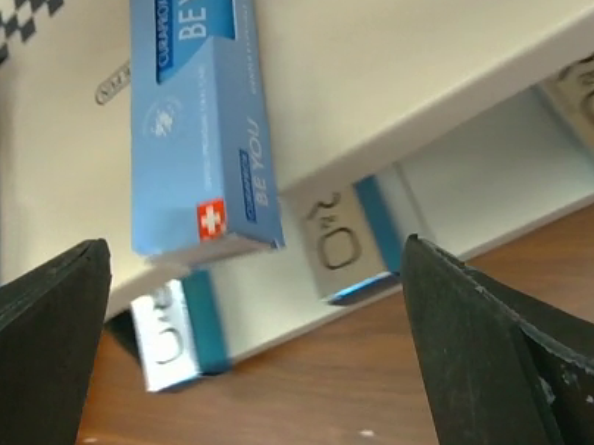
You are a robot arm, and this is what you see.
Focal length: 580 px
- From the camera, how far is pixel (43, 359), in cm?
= 10.3
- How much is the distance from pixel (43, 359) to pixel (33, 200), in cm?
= 18.2
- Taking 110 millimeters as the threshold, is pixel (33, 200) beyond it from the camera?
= Yes
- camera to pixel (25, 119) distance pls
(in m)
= 0.281
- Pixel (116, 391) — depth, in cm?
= 52.4
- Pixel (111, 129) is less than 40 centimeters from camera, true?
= Yes
